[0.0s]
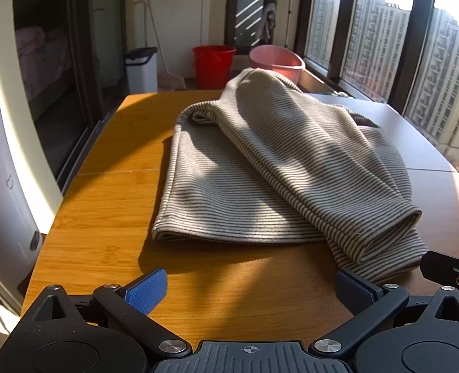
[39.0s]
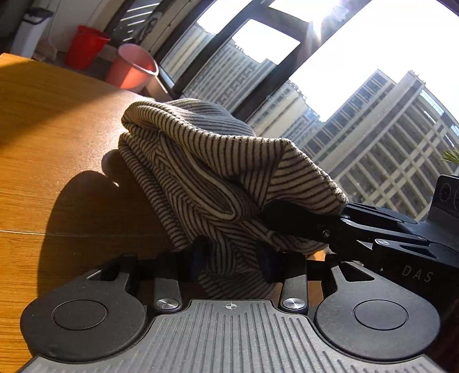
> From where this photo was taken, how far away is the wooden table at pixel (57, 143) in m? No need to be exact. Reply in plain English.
Looking through the camera, the wooden table at pixel (57, 143) is about 0.14 m away.
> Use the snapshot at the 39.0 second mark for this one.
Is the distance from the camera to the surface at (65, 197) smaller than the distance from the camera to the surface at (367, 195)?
yes
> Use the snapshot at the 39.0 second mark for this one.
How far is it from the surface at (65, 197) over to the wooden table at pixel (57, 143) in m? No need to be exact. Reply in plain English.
Measured point to point, the surface at (65, 197) and the wooden table at pixel (57, 143) are 0.06 m apart.
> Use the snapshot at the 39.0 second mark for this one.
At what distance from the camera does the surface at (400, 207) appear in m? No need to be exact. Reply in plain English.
Relative to the camera, the surface at (400, 207) sits at a depth of 0.80 m.
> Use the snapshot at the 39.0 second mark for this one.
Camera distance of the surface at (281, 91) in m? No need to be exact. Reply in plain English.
In camera coordinates, the surface at (281, 91) has a depth of 1.16 m.
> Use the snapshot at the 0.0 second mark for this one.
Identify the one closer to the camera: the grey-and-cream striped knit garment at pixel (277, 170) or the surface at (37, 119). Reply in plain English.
Comparing the grey-and-cream striped knit garment at pixel (277, 170) with the surface at (37, 119), the nearer to the camera is the grey-and-cream striped knit garment at pixel (277, 170).
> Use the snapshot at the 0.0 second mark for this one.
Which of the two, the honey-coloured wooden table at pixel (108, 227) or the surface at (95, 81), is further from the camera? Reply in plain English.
In terms of distance to the camera, between the honey-coloured wooden table at pixel (108, 227) and the surface at (95, 81) the larger belongs to the surface at (95, 81).
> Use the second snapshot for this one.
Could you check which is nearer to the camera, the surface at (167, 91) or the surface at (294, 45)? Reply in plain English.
Of the surface at (294, 45) and the surface at (167, 91), the one nearer the lens is the surface at (294, 45).
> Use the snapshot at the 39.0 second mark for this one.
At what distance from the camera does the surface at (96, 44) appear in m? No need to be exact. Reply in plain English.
The depth of the surface at (96, 44) is 1.15 m.
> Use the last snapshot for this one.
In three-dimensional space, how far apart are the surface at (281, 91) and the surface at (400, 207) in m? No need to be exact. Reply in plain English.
The surface at (281, 91) and the surface at (400, 207) are 0.93 m apart.
